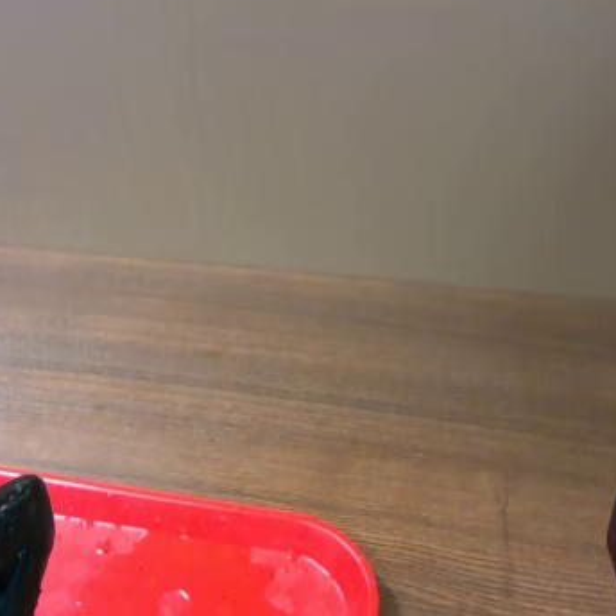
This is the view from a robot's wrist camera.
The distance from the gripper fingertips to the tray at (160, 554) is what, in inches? My estimate: 10 inches.
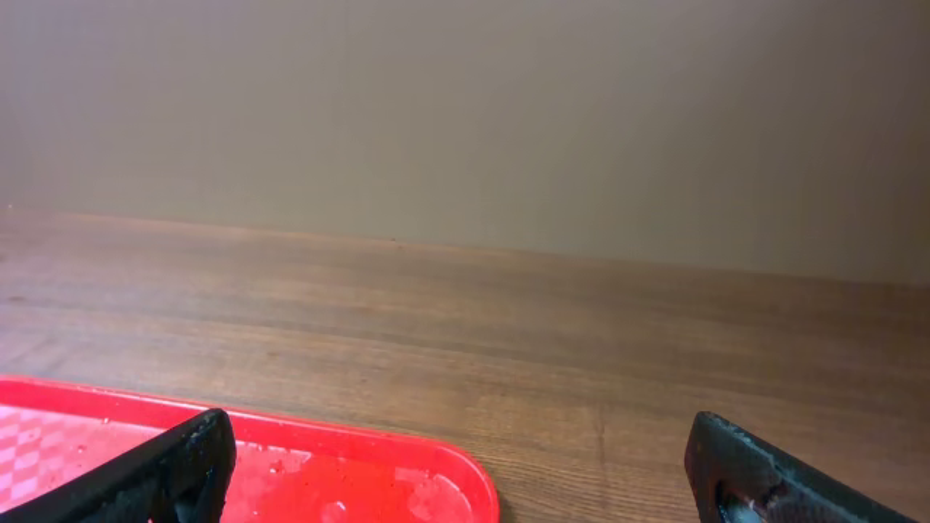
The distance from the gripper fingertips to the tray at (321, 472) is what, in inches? My estimate: 10 inches.
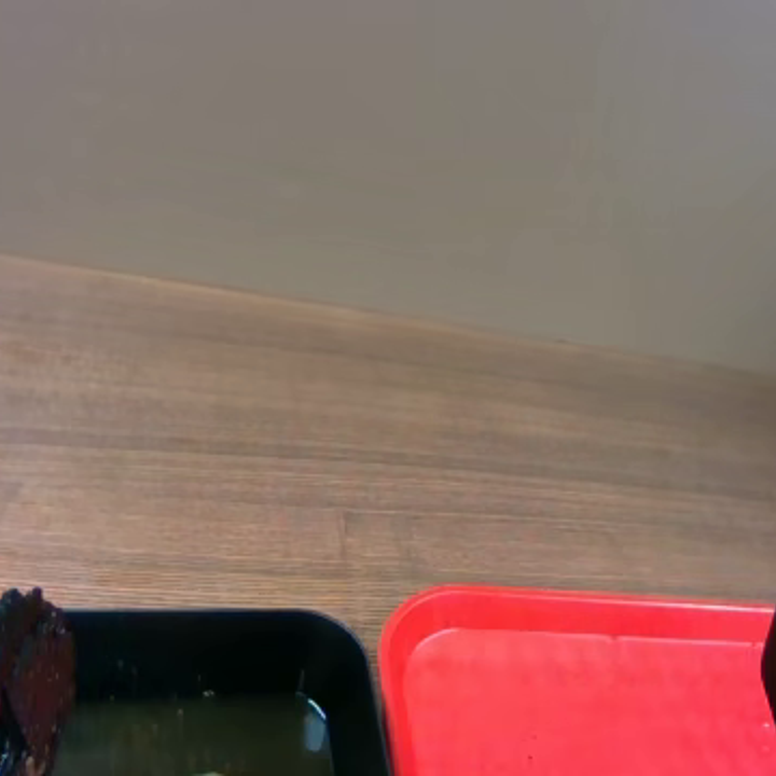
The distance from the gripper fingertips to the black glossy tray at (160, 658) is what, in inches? My estimate: 8 inches.
